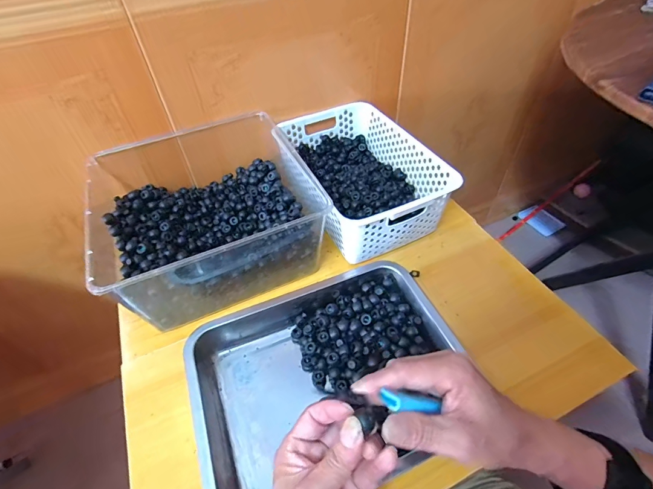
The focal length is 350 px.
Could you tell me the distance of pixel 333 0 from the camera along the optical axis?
56.9cm

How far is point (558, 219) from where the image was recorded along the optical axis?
1.289m

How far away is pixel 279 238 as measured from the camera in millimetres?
532

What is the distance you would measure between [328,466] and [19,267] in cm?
69.1

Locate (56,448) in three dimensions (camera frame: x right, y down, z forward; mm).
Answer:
(-675, 510, 882)

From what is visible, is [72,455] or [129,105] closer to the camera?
[129,105]

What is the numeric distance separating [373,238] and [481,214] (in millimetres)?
1022

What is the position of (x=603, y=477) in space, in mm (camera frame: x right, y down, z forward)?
(207, 174, 263)

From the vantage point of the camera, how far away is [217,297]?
1.627 ft

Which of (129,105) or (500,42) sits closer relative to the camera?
(129,105)

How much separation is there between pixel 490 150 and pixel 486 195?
21.1 cm

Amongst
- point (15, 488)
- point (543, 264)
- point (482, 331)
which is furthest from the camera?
point (543, 264)

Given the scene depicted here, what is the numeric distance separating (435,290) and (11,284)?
0.768 m

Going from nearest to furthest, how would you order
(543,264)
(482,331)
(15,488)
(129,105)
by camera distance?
1. (482,331)
2. (129,105)
3. (15,488)
4. (543,264)

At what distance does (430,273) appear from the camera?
21.68 inches

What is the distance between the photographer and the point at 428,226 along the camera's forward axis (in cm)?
57.6

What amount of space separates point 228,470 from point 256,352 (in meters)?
0.140

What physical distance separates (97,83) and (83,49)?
0.141 feet

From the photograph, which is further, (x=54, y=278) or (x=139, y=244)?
(x=54, y=278)

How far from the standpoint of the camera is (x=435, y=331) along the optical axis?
0.450m

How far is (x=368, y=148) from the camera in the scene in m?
0.717

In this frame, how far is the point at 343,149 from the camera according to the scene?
0.710m

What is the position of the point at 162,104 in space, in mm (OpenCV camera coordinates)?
(-257, -220, 552)
